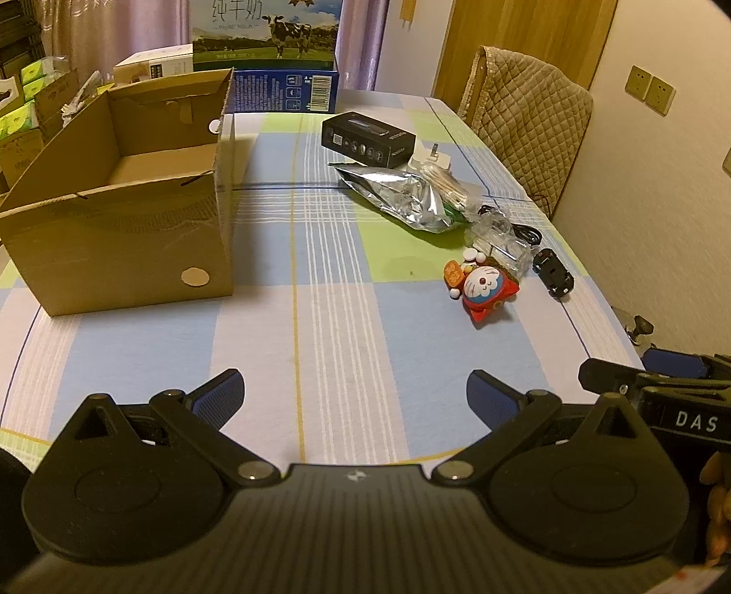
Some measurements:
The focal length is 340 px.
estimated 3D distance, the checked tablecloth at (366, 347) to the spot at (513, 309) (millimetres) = 167
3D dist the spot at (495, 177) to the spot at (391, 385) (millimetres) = 428
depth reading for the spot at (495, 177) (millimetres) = 524
